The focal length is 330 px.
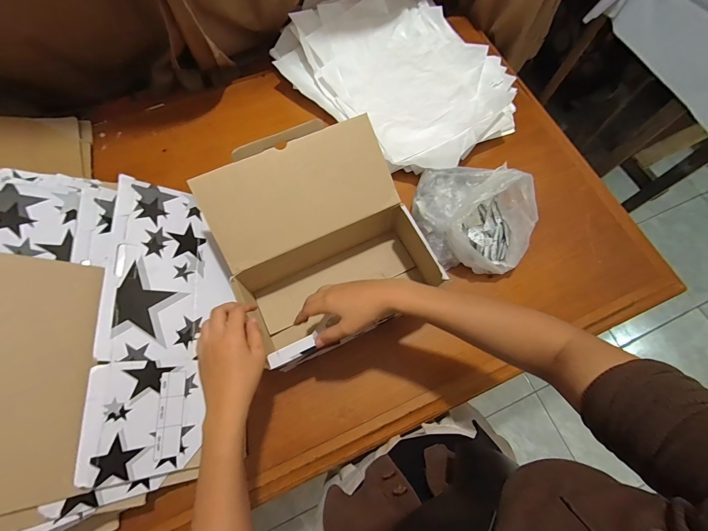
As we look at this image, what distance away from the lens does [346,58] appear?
0.693m

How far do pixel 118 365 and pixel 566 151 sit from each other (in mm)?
848

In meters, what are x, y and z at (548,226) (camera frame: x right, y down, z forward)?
(0.357, -0.072, 0.611)

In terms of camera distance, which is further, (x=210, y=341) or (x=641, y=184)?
(x=641, y=184)

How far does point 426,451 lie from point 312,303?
222mm

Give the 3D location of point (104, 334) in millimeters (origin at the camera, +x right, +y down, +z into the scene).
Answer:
(-322, 90, 430)

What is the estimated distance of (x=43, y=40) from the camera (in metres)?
0.593

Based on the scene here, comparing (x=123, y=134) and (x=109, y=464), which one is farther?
(x=123, y=134)

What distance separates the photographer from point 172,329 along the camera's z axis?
487 millimetres

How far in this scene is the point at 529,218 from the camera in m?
0.535

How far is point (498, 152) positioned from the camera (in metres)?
0.681

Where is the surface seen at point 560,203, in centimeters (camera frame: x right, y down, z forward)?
(39.5, -11.9, 63.5)

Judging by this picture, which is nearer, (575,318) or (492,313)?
(492,313)

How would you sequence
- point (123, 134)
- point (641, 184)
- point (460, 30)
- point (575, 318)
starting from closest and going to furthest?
point (575, 318), point (123, 134), point (460, 30), point (641, 184)

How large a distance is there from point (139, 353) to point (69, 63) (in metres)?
0.610

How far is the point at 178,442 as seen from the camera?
1.502 ft

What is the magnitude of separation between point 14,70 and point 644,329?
6.471 feet

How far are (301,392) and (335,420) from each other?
0.225 feet

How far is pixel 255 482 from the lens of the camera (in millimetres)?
479

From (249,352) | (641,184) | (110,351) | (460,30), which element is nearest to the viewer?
(249,352)

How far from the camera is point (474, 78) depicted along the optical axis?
0.680m

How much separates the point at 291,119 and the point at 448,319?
0.547m

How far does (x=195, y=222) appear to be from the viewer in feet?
1.822
